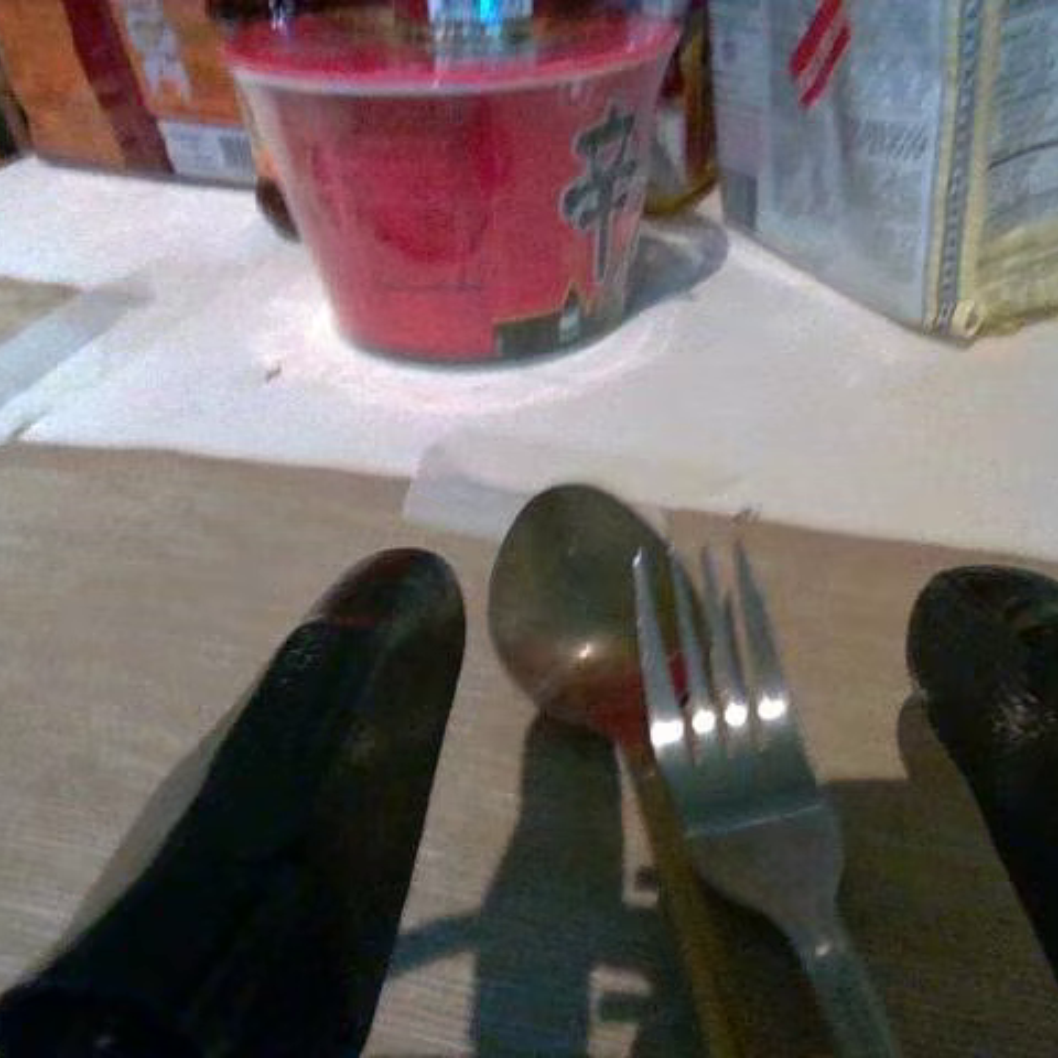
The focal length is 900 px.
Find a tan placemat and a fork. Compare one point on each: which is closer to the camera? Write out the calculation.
Tan placemat: pixel (104, 594), depth: about 19.0 cm
Fork: pixel (757, 814), depth: about 13.6 cm
Depths: 13.6 < 19.0
Closer to the camera: fork
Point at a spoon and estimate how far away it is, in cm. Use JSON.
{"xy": [560, 583], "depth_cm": 17.3}
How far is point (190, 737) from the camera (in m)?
0.159
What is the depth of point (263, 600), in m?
0.186
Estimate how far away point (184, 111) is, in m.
0.393
